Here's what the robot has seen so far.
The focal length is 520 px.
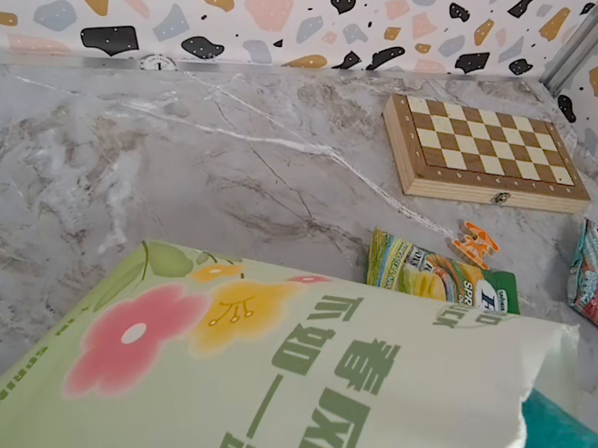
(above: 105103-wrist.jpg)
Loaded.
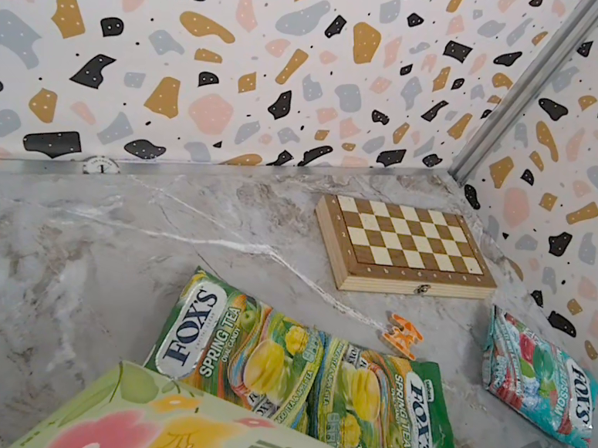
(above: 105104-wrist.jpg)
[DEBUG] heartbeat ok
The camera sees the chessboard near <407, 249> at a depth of 671 mm.
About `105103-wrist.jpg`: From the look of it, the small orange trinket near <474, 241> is 549 mm from the camera.
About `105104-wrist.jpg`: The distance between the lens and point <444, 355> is 627 mm.
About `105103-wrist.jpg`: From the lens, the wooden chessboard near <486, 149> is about 602 mm away.
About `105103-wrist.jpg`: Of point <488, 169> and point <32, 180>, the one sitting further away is point <488, 169>.
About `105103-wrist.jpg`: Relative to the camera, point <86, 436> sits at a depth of 199 mm.
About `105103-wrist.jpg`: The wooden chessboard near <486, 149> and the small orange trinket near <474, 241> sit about 118 mm from each other.
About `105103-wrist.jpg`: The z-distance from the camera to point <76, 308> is 381 mm.
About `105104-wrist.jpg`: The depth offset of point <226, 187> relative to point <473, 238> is -102 mm.
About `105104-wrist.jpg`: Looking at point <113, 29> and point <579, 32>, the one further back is point <579, 32>.
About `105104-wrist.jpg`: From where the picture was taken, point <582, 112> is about 767 mm away.
